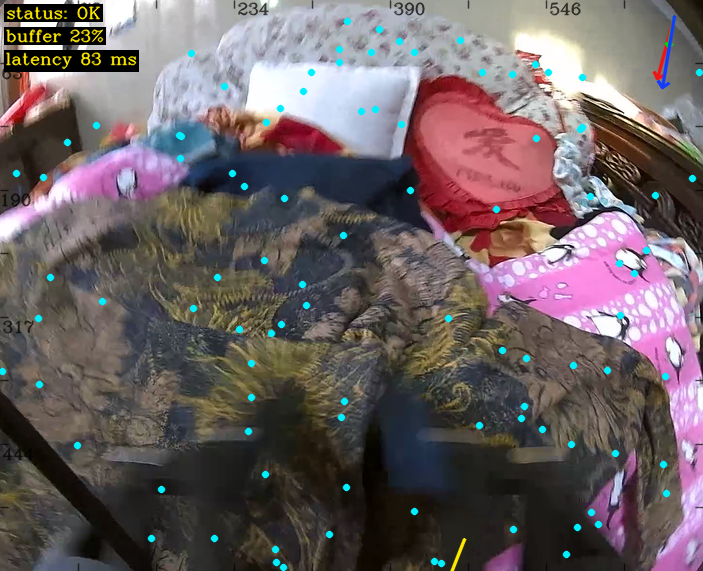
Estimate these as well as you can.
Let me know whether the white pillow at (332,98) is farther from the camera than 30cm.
yes

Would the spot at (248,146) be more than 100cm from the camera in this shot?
no

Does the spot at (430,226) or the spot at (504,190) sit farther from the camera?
spot at (504,190)

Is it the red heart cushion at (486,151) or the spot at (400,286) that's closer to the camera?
spot at (400,286)

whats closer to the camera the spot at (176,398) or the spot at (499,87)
spot at (176,398)

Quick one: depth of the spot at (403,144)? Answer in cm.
59.1

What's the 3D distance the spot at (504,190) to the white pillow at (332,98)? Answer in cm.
39.3

